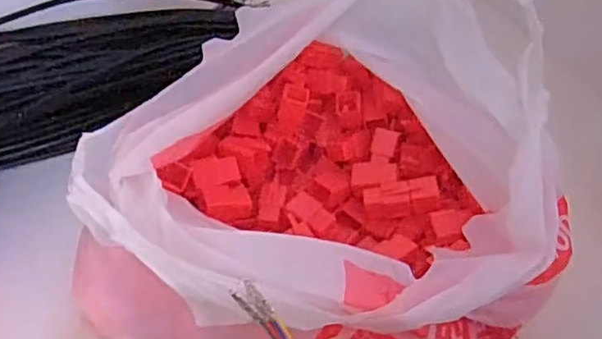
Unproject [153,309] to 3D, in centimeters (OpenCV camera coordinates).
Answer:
(-7.6, 7.2, 32.6)

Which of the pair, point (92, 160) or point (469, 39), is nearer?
point (92, 160)

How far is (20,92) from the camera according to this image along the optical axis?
1.481ft

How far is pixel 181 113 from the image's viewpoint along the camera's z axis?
1.221 ft

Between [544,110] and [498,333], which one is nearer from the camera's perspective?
[498,333]

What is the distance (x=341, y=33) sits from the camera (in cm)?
45.7

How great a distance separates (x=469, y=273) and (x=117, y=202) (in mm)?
190

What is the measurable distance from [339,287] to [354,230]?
10.3 cm

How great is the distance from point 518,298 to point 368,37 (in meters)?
0.221

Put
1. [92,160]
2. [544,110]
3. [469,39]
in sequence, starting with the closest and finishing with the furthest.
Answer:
[92,160], [544,110], [469,39]

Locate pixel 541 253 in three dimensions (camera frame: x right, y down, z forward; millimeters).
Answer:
(133, 46, 336)

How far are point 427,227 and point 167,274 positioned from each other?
0.179 m

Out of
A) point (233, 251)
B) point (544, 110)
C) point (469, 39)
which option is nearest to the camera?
point (233, 251)

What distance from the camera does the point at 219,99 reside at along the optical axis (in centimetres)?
38.3

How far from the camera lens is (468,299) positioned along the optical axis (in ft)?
1.071

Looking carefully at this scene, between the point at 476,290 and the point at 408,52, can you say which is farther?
the point at 408,52

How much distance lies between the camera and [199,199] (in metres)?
0.391

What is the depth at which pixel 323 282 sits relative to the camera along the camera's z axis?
12.05 inches

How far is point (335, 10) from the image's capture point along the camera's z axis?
1.432 ft

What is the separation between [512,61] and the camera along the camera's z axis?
43.1 cm

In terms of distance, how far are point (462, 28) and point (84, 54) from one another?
0.903 ft

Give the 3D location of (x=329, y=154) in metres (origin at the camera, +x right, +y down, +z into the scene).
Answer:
(0.020, -0.010, 0.439)

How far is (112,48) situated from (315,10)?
16.3cm
